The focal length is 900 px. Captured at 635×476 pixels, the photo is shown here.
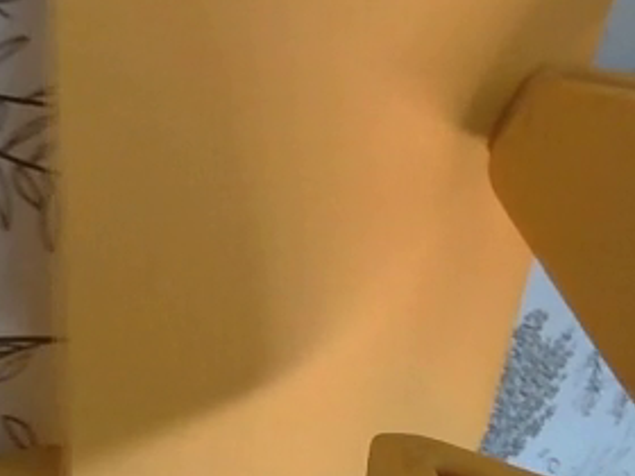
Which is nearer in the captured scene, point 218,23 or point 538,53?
point 218,23

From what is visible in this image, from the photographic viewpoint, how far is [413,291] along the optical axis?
0.436 ft

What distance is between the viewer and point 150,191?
0.283ft

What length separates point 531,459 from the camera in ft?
0.70

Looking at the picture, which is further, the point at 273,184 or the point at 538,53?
the point at 538,53

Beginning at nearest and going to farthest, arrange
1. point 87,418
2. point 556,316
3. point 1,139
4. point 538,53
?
1. point 1,139
2. point 87,418
3. point 538,53
4. point 556,316

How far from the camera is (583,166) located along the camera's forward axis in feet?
0.35

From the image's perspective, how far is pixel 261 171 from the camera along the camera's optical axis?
96 millimetres

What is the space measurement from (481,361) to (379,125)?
0.07 metres

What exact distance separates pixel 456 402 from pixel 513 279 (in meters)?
0.02

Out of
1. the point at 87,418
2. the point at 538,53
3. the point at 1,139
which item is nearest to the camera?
the point at 1,139

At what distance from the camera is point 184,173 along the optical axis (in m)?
0.09

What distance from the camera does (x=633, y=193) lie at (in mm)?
103

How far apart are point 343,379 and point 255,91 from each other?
55 mm

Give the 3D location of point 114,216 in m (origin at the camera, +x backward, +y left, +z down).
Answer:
(-0.085, 0.020, -0.002)

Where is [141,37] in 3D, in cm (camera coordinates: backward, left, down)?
(-7.7, 1.6, -1.8)

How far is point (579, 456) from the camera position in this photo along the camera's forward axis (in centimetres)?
23.8

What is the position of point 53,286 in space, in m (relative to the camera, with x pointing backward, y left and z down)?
(-0.085, 0.026, 0.005)

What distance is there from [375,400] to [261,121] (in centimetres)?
6.3

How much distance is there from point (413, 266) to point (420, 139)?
0.85 inches

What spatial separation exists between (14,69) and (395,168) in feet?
0.18

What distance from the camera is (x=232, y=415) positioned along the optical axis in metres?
0.12
